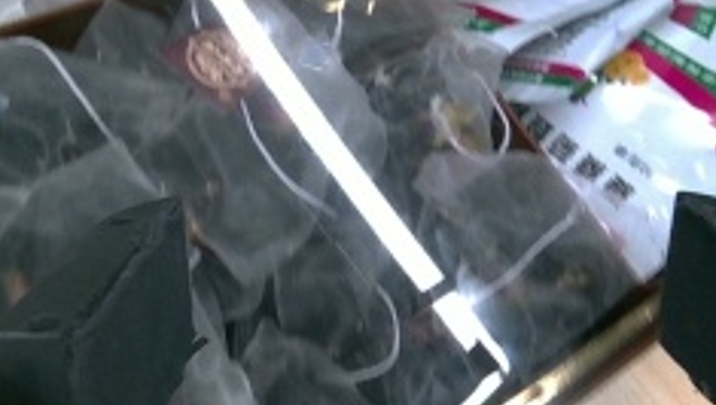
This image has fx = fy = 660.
point (214, 129) range from camera - 14 centimeters
point (598, 260) range from camera - 15 centimeters
point (644, 290) range from camera - 14 centimeters
point (169, 278) range from camera - 9 centimeters
point (653, 260) range from camera - 16 centimeters
point (196, 284) range from camera - 13 centimeters
depth to point (677, 162) - 17 centimeters
3D dist point (598, 260) to point (169, 278) - 10 centimeters
